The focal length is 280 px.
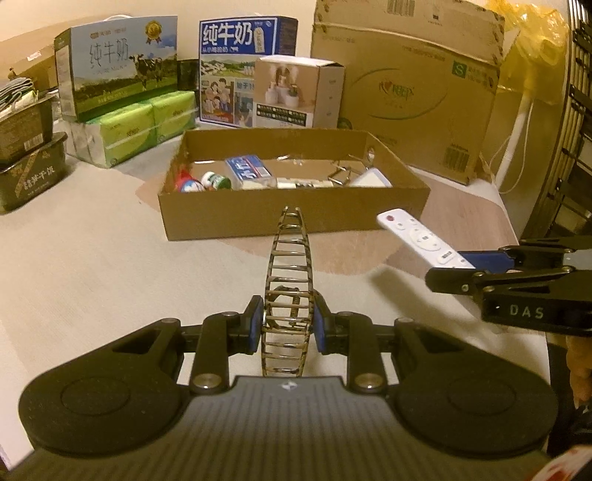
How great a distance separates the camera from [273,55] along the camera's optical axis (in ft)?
1.552

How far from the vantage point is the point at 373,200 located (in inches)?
12.59

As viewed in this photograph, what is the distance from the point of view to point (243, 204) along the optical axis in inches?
11.41

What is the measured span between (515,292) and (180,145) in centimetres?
41.2

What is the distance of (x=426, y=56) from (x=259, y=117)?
1.164ft

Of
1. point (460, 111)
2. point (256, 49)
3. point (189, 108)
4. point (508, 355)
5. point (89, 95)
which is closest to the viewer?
point (508, 355)

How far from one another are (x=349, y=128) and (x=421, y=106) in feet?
0.555

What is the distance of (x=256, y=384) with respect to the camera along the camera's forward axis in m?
0.059

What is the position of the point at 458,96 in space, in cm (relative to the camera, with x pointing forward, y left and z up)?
(41.4, -33.1, 26.8)

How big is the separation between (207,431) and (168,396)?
0.55 inches

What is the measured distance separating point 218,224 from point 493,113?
1.020 metres

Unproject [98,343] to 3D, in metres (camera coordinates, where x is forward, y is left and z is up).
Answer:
(0.190, 0.170, -0.098)

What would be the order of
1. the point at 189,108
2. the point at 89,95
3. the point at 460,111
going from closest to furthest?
1. the point at 89,95
2. the point at 460,111
3. the point at 189,108

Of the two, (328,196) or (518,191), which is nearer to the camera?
(328,196)

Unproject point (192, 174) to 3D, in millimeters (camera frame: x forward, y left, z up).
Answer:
(427, 157, 98)

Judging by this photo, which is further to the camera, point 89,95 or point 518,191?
point 518,191

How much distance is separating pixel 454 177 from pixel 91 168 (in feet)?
2.478

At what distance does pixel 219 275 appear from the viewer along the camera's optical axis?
273mm

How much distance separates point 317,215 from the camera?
0.318 meters

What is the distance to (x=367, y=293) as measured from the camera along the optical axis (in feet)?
0.887

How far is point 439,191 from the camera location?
18.38 inches

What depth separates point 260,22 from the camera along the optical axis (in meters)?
0.450

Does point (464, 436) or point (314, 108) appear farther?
point (314, 108)
